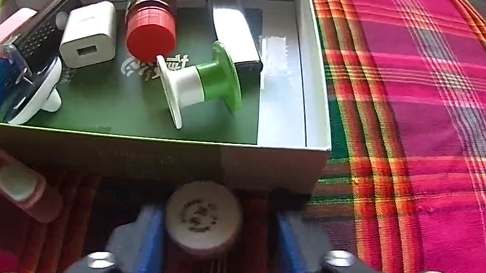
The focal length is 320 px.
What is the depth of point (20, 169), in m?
0.12
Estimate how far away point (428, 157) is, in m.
0.13
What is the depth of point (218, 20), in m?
0.19
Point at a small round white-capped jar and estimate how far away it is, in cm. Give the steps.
Pixel: (202, 220)
Endpoints: (204, 180), (204, 258)
Size in the image = 258 - 180 = 78 px
Actual size: about 2.9 cm
Depth = focal length * actual size / size in the image = 320 * 2.9 / 78 = 11.9 cm
